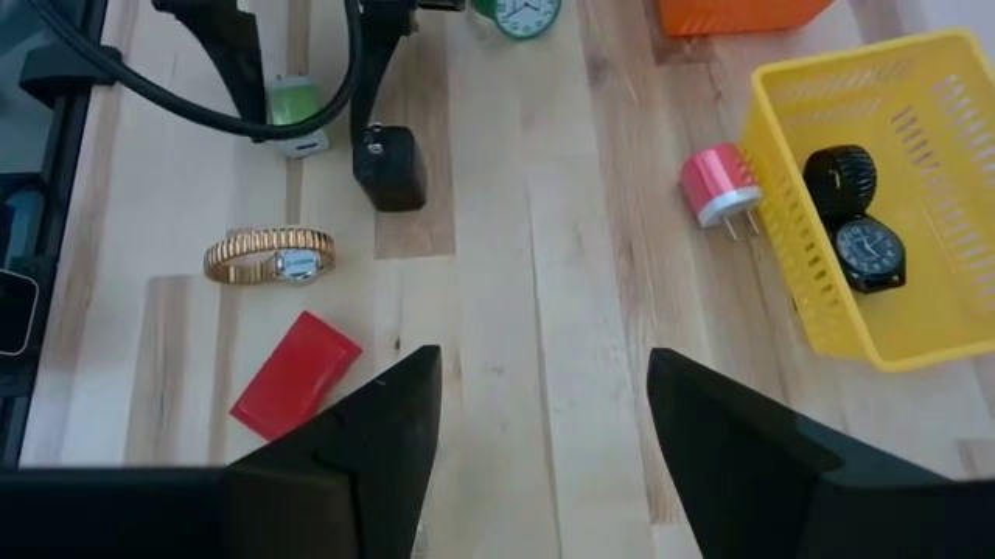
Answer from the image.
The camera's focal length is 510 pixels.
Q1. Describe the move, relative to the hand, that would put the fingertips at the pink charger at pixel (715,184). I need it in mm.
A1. Right: 102 mm; up: 12 mm; forward: 168 mm

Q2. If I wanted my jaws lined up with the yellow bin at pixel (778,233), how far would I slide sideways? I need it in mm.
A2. Right: 136 mm

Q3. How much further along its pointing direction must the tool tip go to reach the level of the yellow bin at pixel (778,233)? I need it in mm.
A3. 163 mm

